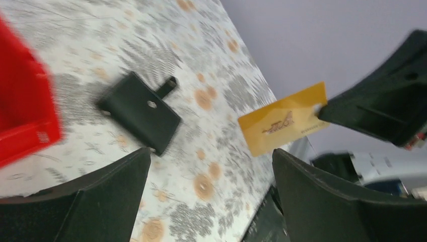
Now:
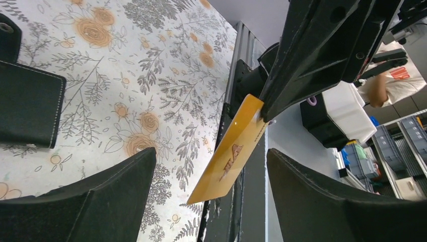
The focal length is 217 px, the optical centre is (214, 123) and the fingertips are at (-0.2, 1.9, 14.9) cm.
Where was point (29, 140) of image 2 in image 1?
[153, 145]
